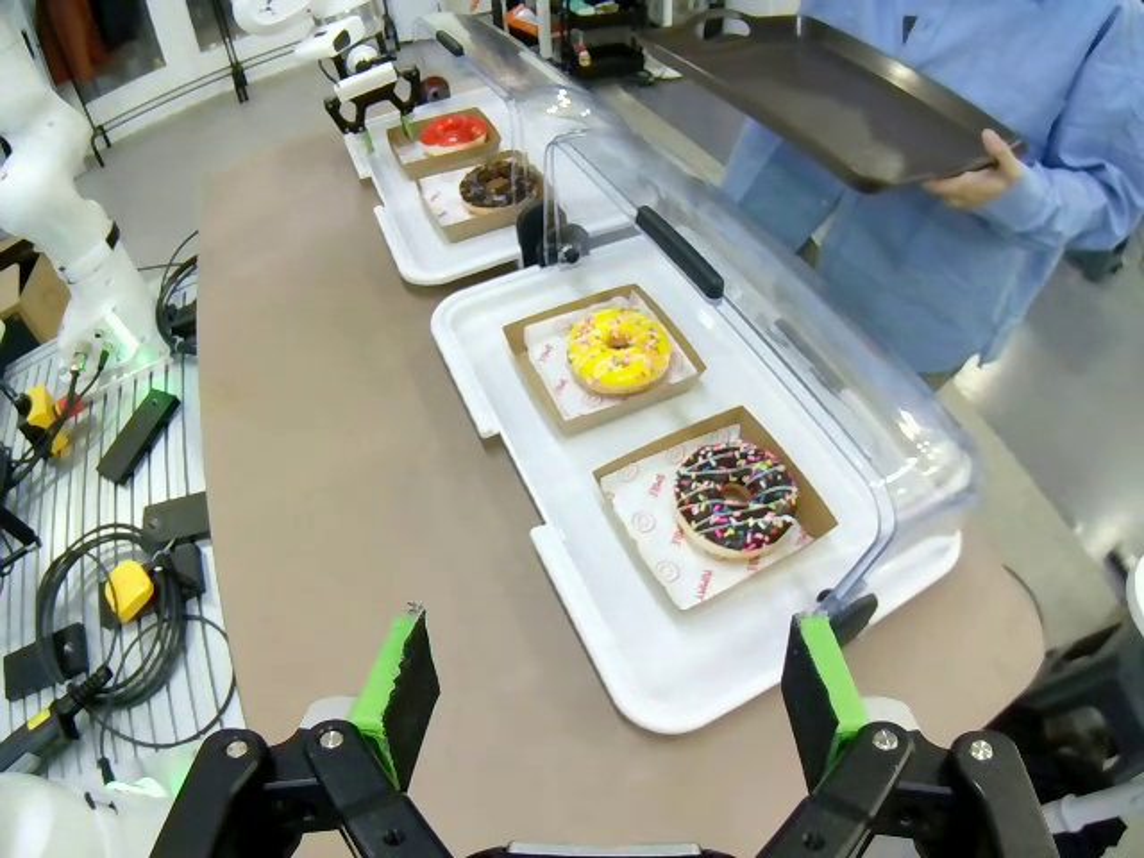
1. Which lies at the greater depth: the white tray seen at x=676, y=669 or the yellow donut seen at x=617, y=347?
yellow donut
